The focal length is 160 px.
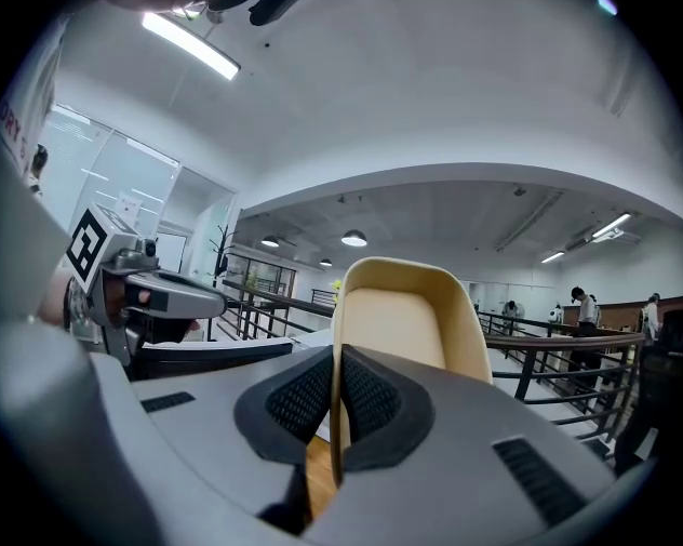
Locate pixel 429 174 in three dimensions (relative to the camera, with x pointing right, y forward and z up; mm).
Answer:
(687, 1068, 766)

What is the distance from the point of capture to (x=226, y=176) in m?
1.936

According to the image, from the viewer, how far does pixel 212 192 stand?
196.2 cm

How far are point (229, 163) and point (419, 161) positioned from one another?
2.609 meters

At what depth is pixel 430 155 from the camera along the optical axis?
97.9 centimetres

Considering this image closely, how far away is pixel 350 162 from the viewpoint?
4.458 ft

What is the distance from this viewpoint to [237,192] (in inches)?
83.16

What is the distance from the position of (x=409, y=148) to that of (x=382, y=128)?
490 mm

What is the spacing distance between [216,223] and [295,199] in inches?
53.91

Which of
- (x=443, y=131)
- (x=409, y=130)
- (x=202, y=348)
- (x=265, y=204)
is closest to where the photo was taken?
(x=202, y=348)

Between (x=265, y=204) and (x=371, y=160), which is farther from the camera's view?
(x=265, y=204)

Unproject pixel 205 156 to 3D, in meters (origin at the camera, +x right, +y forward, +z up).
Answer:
(-1.924, 1.611, 1.645)

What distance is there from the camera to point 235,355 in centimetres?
25.5

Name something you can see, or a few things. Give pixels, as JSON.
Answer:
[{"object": "tan container", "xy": [403, 319]}]

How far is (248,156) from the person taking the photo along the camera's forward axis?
7.051 feet

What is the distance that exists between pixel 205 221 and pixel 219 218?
232 mm

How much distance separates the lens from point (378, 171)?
3.869 ft

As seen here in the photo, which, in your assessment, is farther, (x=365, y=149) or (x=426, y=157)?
(x=365, y=149)
